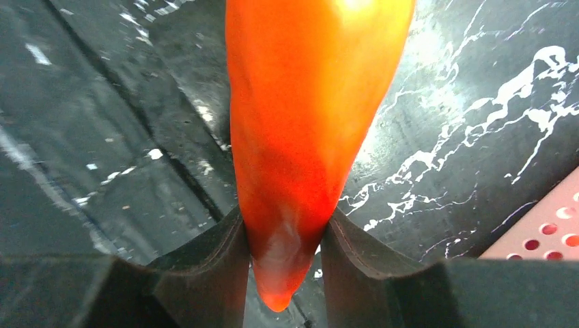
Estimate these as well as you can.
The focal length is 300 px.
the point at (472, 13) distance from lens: 17.4 cm
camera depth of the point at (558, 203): 20.1 cm
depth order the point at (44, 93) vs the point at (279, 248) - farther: the point at (44, 93)
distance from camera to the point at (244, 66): 7.0 cm
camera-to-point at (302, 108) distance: 7.0 cm
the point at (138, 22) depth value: 15.5 cm
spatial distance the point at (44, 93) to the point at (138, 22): 6.5 cm
